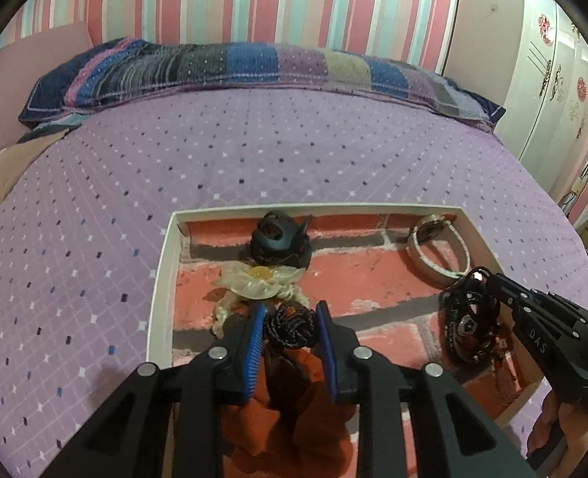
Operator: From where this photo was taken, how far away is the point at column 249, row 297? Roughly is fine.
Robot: 16cm
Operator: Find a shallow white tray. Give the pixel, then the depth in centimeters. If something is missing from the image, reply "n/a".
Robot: column 163, row 270, 16cm
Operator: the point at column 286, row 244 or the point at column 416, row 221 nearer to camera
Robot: The point at column 286, row 244
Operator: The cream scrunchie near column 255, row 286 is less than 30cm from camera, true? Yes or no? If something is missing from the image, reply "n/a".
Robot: Yes
